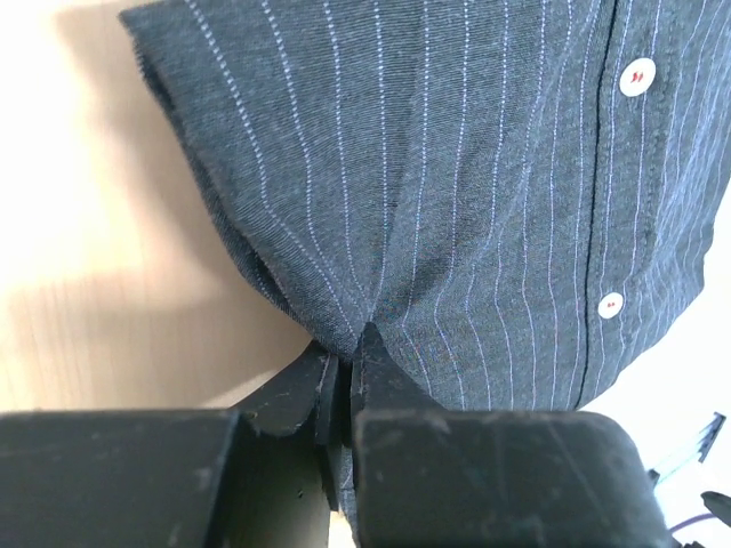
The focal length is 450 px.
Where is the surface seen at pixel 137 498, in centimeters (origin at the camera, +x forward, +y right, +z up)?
(3.0, -1.6, -1.5)

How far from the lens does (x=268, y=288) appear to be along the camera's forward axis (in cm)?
11.6

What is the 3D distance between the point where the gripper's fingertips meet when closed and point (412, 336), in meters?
0.023

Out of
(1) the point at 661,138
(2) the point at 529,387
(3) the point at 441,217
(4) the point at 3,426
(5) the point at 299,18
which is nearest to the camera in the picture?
(4) the point at 3,426

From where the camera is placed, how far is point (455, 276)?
6.10 inches

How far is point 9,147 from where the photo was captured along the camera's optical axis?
0.273 ft

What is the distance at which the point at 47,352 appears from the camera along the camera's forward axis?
10.1cm

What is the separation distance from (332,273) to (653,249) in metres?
0.168

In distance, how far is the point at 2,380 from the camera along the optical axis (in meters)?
0.098

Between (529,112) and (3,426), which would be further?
(529,112)

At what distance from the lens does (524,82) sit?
131mm

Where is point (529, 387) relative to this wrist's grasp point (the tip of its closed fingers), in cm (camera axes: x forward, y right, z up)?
(5.8, 8.1, -3.4)

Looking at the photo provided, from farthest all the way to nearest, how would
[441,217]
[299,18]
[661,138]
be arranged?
[661,138] > [441,217] > [299,18]

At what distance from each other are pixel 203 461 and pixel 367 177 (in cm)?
10.0

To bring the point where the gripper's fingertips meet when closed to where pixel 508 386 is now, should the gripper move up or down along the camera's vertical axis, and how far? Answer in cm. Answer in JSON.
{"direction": "down", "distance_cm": 3.1}

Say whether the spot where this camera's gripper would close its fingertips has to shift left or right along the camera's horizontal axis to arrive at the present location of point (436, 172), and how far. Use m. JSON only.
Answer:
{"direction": "right", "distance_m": 0.026}

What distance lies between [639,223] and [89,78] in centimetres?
20.4

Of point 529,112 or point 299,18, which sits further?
point 529,112

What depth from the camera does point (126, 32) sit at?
0.283 feet

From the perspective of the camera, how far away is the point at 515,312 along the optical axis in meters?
0.184

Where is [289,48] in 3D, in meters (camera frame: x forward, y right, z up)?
(0.096, -0.017, 0.050)

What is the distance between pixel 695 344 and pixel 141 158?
49.7cm

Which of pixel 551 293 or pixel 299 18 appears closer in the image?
pixel 299 18

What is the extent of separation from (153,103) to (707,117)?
0.712 feet

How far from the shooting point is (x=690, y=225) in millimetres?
244

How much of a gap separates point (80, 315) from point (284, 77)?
7.2 centimetres

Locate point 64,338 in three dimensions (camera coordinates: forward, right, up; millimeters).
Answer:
(102, -70, -13)
